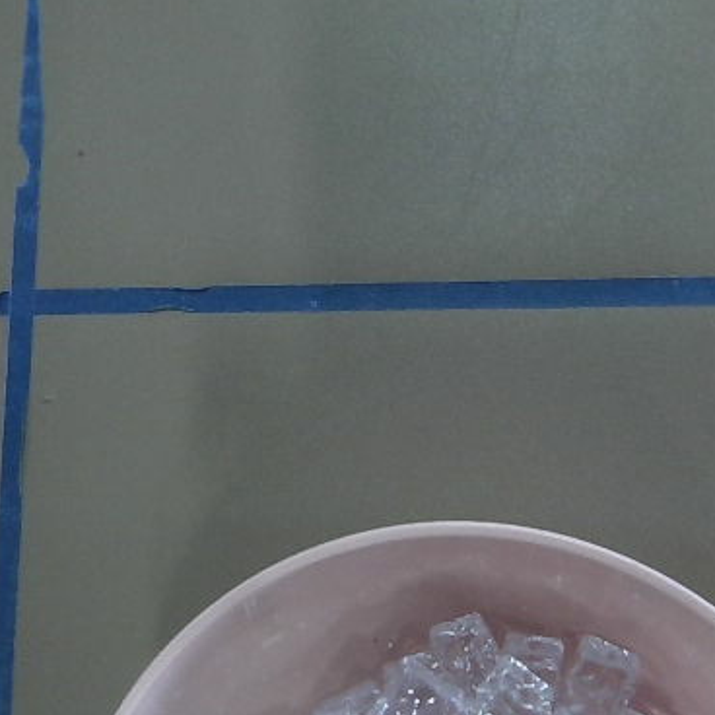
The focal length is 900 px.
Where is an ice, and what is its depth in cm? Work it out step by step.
Position in the image: (601, 682)
Edge pixels: (567, 673), (631, 696)
Span in pixels = √((631 - 567)² + (696 - 673)²) = 68 px
True span ≈ 2.0 cm
Distance = focal length × true span / span in pixels = 900 × 2.0 / 68 = 26.5 cm
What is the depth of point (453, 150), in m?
0.331
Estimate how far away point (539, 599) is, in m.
0.262
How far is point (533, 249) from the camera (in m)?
0.325
